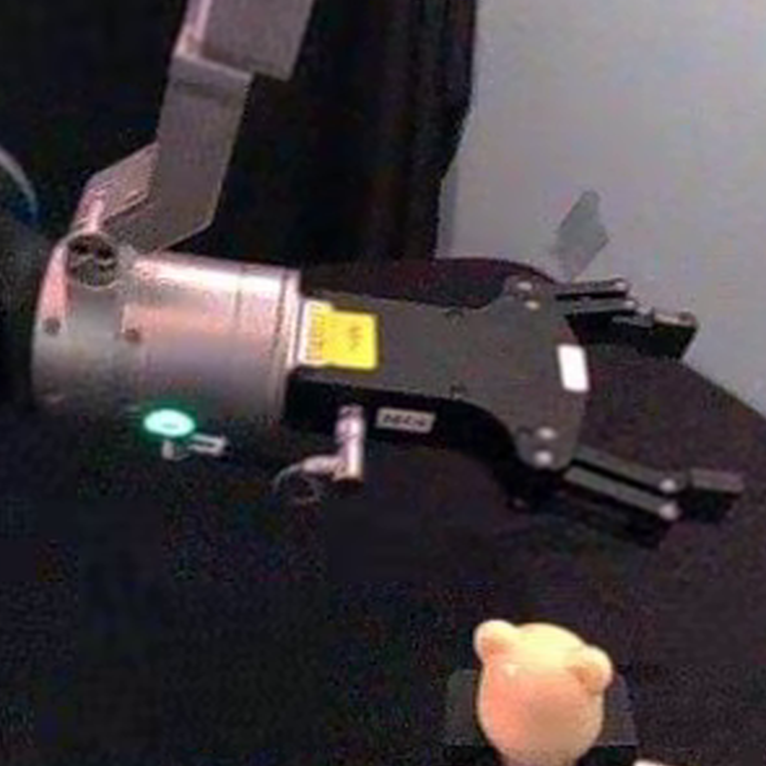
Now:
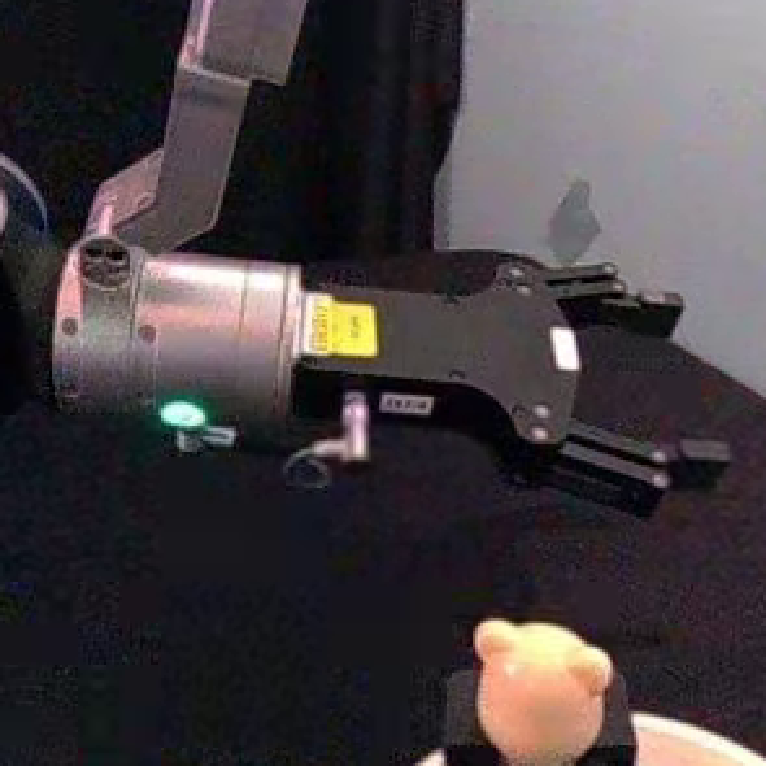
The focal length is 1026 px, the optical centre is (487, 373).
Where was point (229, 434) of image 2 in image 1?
[218, 444]
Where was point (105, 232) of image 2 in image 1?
[93, 228]
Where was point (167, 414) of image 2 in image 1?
[153, 421]
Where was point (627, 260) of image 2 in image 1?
[637, 275]
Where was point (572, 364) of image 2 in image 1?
[580, 385]
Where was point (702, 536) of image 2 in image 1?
[704, 562]
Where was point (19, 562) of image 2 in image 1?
out of view
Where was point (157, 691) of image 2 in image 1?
[132, 710]
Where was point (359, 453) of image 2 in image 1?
[353, 470]
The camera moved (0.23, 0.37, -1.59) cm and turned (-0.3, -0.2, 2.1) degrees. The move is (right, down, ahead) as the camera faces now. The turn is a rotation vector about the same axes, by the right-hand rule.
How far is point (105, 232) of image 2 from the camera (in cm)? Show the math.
Match in image 1: (93, 228)
Lens distortion: small
Corrected for the turn = (93, 228) rotated by (0.3, 0.2, -2.1) degrees = (92, 237)
Disparity in x = 92 - 105 = -13 px
Pixels from centre = 92 - 487 = -395 px
Depth = (focal length * move right - pixels from centre * move ahead) / disparity = (1026 * 0.23 - (-395) * (-1.59)) / (-13) = (235.98 - 628.05) / (-13) = -392.07 / (-13) = 30.2 cm
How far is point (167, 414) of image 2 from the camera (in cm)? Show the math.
Match in image 1: (153, 421)
Lens distortion: small
Corrected for the turn = (153, 421) rotated by (0.3, 0.2, -2.1) degrees = (159, 428)
Disparity in y = 428 - 414 = 14 px
Pixels from centre = 428 - 373 = 55 px
Depth = (focal length * move down - pixels from centre * move ahead) / disparity = (1026 * 0.37 - 55 * (-1.59)) / 14 = (379.62 - (-87.45)) / 14 = 467.07 / 14 = 33.4 cm
